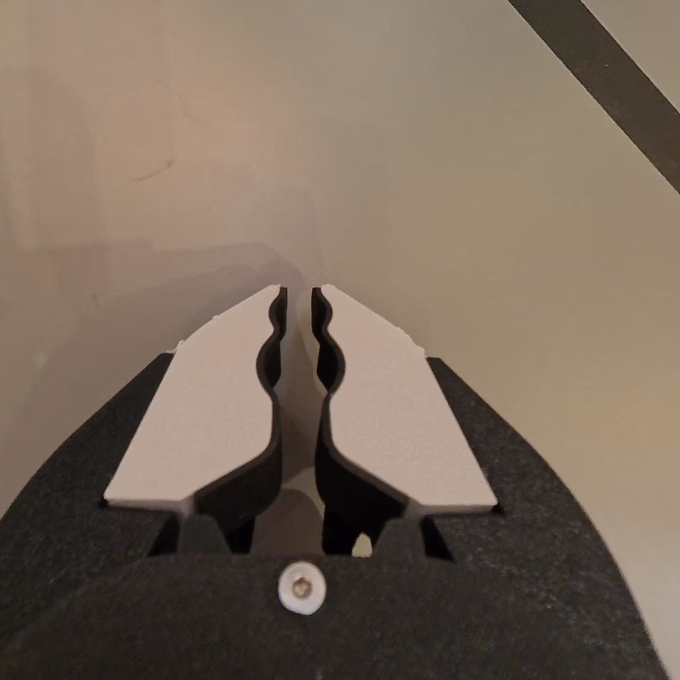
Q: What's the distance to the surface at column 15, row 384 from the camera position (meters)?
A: The distance between the lens and the surface at column 15, row 384 is 0.113 m.
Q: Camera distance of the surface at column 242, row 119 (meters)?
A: Measured from the camera, the surface at column 242, row 119 is 0.152 m away.
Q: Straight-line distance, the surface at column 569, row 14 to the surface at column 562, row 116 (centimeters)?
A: The surface at column 569, row 14 and the surface at column 562, row 116 sit about 7.1 cm from each other.
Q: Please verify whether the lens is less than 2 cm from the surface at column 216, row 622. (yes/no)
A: No
